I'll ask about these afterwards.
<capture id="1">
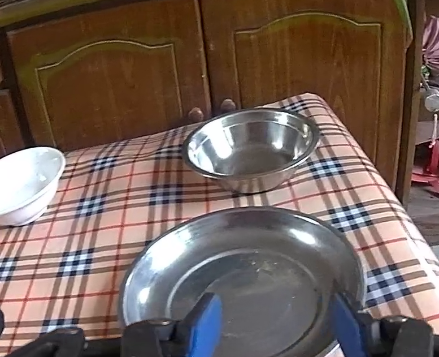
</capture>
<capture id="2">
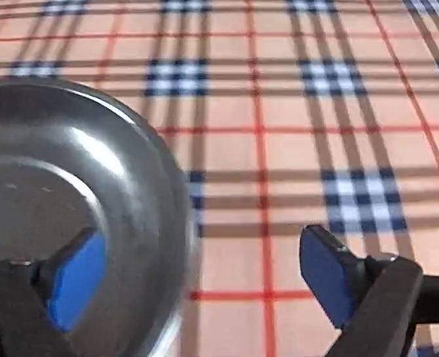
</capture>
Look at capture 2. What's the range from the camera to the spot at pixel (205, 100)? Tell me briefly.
Maybe 29.7 centimetres.
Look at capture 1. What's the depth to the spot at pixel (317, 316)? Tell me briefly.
Roughly 33.8 centimetres.
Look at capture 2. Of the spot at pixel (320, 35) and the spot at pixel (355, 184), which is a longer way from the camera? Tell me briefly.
It's the spot at pixel (320, 35).
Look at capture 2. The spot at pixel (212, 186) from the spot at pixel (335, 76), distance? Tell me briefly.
Estimated: 12.2 centimetres.
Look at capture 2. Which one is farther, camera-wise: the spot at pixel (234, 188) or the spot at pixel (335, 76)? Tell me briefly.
I'd go with the spot at pixel (335, 76).
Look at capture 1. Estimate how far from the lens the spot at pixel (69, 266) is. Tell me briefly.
About 44.7 centimetres.
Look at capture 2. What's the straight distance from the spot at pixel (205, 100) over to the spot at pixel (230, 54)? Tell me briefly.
That's roughly 5.1 centimetres.
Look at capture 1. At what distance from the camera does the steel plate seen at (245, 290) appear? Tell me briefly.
38.3 centimetres from the camera.
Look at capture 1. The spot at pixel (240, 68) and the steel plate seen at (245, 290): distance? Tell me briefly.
About 47.7 centimetres apart.
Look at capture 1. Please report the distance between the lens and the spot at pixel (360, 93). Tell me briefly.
I'd say 77.3 centimetres.
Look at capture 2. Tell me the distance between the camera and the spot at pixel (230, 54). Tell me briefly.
Estimated at 32.8 centimetres.
